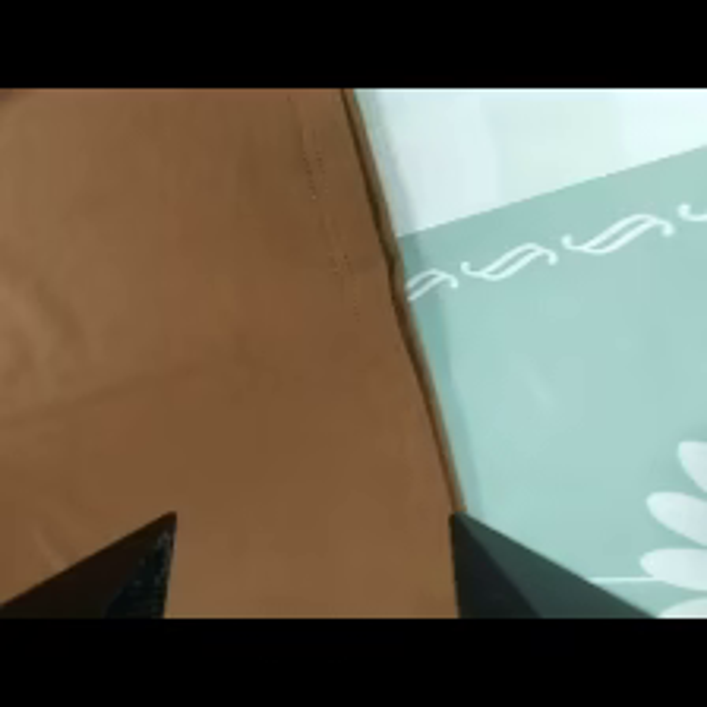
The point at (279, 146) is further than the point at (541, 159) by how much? About 4.9cm.
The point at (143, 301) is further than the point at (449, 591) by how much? About 5.0cm.
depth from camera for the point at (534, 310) About 25.2cm.
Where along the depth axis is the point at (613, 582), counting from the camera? About 25.9cm.
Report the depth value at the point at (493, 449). About 27.2cm.
